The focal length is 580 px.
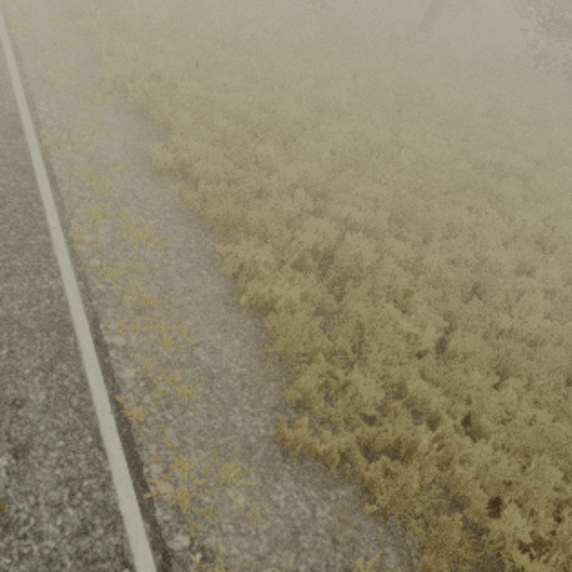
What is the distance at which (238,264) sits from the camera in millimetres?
8384

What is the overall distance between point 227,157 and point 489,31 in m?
18.8

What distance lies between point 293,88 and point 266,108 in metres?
1.48

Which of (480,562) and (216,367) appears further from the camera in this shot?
(216,367)

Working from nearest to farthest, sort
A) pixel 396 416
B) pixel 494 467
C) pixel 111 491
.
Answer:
pixel 111 491 < pixel 494 467 < pixel 396 416

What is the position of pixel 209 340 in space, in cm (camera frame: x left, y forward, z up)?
(101, 759, -68)

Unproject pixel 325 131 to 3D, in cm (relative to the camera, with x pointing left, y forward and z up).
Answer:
(-87, 1296, 353)

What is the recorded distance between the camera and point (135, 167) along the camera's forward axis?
33.0ft

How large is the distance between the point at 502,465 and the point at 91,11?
46.5ft

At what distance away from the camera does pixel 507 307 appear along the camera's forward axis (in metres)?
10.1

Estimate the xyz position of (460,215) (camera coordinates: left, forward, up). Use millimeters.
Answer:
(-3294, 11322, 1407)

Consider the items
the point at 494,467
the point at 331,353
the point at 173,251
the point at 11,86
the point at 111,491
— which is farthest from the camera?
the point at 11,86

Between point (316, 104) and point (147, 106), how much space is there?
4694mm

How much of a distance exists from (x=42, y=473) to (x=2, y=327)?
190cm

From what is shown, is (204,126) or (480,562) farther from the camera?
(204,126)

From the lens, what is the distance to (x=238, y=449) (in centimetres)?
645

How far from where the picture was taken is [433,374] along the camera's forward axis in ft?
26.7

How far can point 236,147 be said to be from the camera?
1057 cm

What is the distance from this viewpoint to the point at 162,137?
11.1 metres

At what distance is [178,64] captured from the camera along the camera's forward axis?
13.3 meters

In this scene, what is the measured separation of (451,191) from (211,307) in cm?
682

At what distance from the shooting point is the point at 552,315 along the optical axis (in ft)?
32.8

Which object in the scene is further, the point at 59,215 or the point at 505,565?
the point at 59,215
